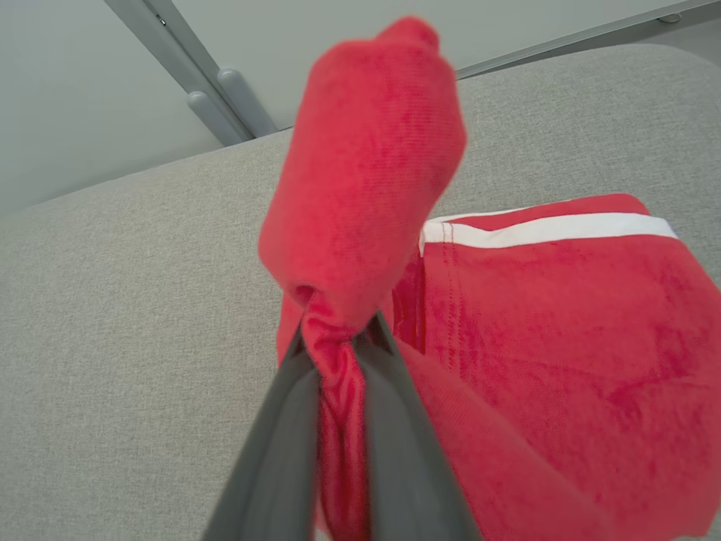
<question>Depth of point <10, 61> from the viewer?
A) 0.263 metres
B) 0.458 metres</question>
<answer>B</answer>
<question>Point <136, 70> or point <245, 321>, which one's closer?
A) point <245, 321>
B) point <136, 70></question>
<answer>A</answer>
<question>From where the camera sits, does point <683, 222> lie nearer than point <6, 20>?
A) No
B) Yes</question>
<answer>B</answer>
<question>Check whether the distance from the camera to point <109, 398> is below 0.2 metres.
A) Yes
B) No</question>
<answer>B</answer>
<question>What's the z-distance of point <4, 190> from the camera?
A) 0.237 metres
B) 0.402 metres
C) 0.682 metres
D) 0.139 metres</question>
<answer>C</answer>
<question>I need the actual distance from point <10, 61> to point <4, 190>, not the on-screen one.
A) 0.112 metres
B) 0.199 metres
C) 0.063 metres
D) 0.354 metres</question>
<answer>D</answer>
